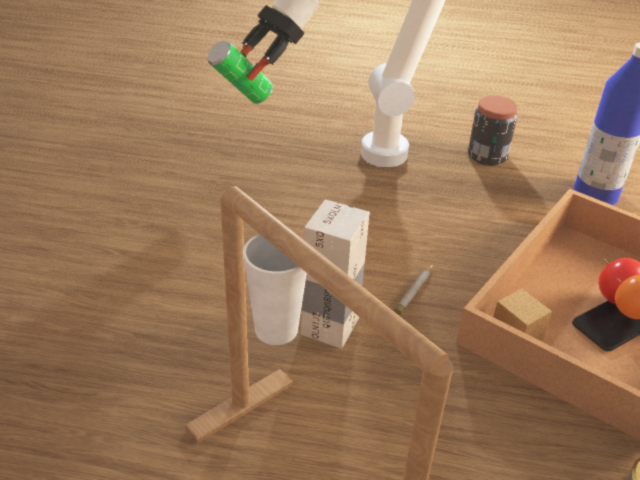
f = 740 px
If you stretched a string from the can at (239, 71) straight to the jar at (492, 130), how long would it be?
That's roughly 0.52 m.
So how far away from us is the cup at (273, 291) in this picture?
Around 0.75 m.
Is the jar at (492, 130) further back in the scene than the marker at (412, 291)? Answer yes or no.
yes
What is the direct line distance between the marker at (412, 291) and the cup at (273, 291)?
0.51 m or so.
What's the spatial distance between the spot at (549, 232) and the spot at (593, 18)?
1.14 m or so.
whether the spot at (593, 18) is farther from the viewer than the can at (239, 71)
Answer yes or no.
yes
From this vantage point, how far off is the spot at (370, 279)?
Looks like 1.25 m.
